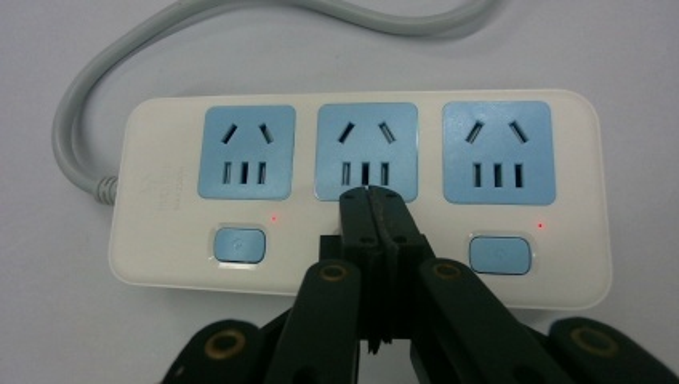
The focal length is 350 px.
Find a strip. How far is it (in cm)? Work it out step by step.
Position in the image: (151, 192)
Opposite edges: (116, 200), (606, 200)
Size in pixels = 606 - 116 = 490 px
Physical size: about 16.4 cm
Distance from the camera = focal length * physical size / size in pixels = 350 * 16.4 / 490 = 11.7 cm
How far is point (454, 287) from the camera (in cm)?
6.6
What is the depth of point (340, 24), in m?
0.160
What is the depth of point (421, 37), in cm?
15.3
